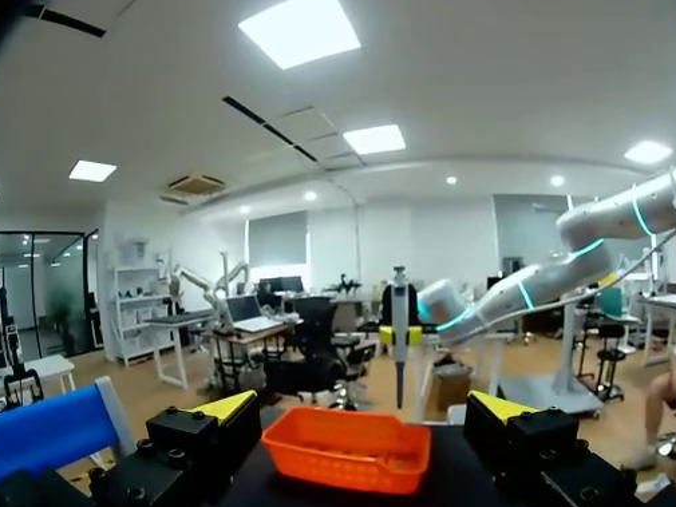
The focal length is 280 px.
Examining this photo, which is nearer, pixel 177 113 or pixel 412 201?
pixel 177 113

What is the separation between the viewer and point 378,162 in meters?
3.756

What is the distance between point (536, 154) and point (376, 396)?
356.6 centimetres

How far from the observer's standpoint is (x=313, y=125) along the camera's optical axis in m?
2.672

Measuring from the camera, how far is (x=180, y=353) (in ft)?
8.483

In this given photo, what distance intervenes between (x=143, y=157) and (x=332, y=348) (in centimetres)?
296.7

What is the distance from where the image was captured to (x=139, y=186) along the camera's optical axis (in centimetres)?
339.0

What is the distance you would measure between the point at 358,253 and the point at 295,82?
384.7 cm

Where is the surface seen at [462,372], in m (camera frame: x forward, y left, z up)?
(1.922, -0.969, -0.914)

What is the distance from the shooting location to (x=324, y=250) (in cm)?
573.0

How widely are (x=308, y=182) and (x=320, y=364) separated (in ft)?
10.012

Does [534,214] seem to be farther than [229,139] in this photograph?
Yes

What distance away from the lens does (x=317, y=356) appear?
5.815 feet

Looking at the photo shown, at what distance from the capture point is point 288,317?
93.95 inches

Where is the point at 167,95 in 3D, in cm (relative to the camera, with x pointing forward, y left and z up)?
(171.8, 136.6, 131.0)

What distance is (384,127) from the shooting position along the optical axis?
2.711 meters

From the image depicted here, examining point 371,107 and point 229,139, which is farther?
point 229,139

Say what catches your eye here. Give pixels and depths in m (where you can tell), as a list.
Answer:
- pipette [399, 308]: 0.399 m
- orange bin [347, 451]
